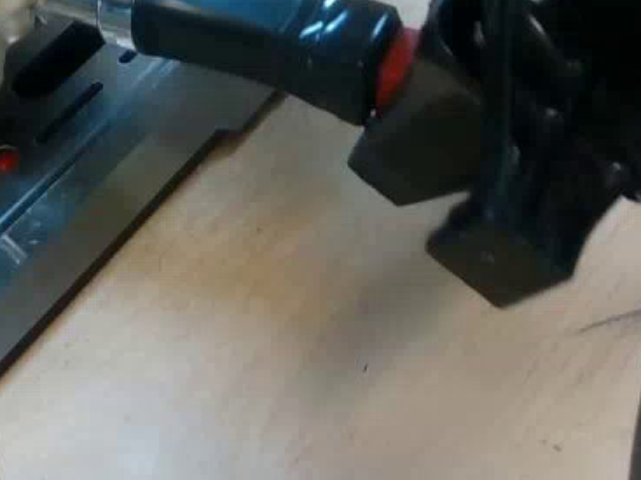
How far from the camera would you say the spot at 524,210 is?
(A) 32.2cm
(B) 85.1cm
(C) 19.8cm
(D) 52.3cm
C
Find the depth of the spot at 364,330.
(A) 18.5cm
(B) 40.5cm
B
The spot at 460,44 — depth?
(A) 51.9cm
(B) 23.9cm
B
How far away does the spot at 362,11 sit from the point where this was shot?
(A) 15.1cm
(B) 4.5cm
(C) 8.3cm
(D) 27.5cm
D
